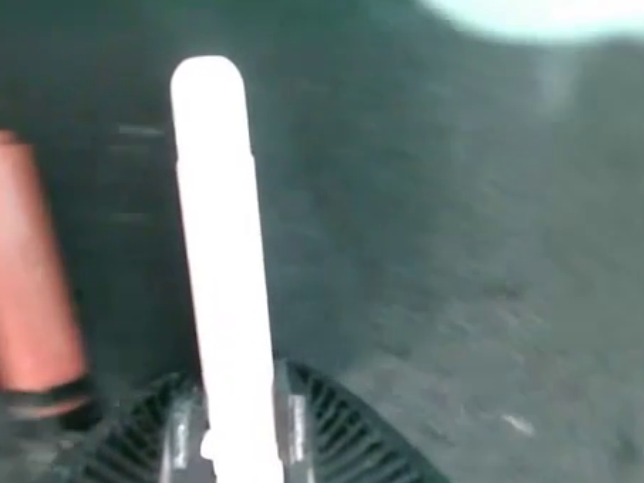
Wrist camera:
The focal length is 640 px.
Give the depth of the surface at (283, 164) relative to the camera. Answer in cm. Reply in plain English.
12.4 cm or so.
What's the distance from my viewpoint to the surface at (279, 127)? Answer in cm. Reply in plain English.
About 12.2 cm.
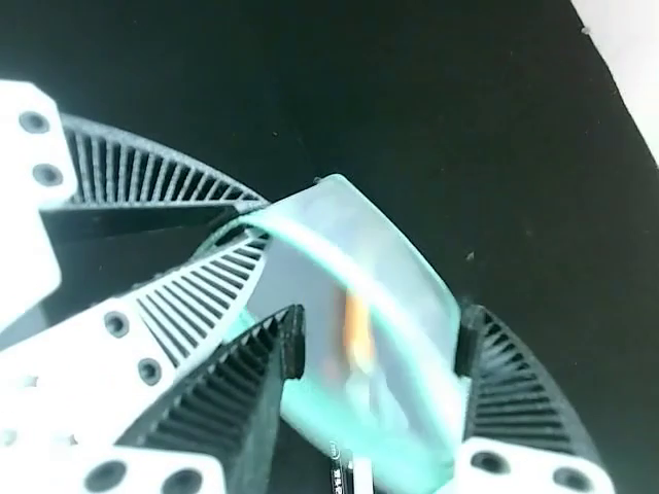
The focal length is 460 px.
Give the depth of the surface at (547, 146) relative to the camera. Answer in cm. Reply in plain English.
38.9 cm or so.
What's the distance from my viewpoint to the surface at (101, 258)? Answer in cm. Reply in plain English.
About 28.9 cm.
